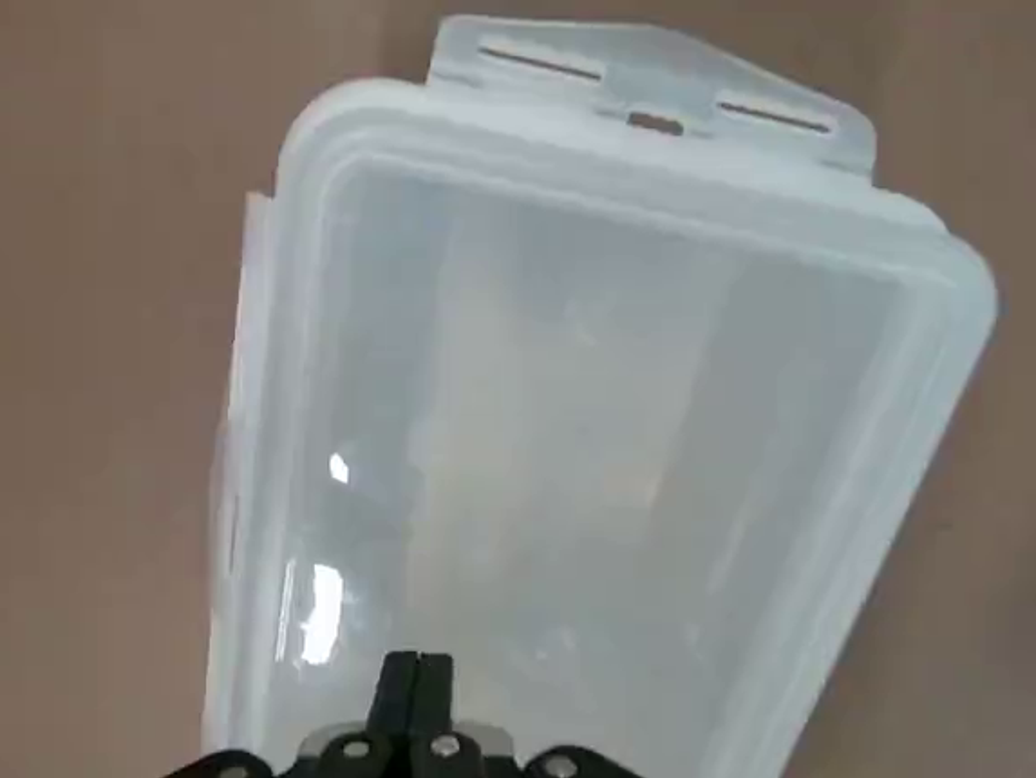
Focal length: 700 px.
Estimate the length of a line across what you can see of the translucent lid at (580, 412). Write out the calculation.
Physical span ≈ 15.5 cm
Opposite edges: (233, 365), (930, 461)
Span in pixels = √((930 - 233)² + (461 - 365)²) = 704 px
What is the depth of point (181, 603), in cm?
31.7
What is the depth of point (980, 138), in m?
0.244
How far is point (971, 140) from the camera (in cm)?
24.4
